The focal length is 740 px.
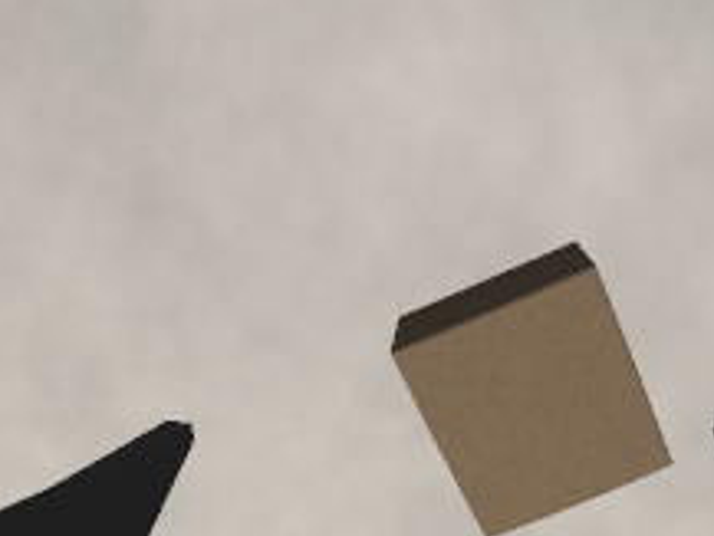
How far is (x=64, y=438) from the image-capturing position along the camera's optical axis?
0.913ft

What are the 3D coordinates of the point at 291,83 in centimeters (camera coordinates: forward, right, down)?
(23.5, -2.2, -5.9)

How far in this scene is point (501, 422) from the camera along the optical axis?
0.212m

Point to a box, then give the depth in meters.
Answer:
(531, 389), 0.209 meters

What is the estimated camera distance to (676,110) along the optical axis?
0.220 metres

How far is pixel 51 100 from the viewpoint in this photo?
0.248 meters

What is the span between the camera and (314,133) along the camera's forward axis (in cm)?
23.8

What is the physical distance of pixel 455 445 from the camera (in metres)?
0.216

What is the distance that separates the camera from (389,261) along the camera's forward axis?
24.4 cm

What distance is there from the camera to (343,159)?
0.783 ft
